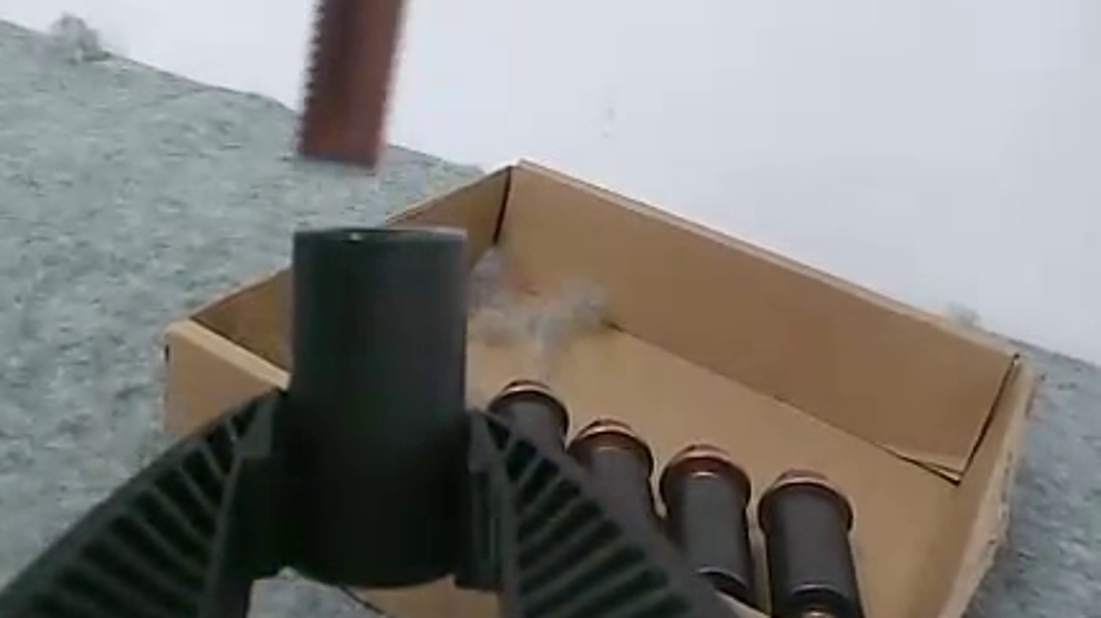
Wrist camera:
I'm about to grab the black sleeve. How wide is it, in m? 0.020 m
I'm curious how long the black sleeve is. In m, please. 0.038 m
Give the depth of the black sleeve relative to the camera. In m, please. 0.125 m
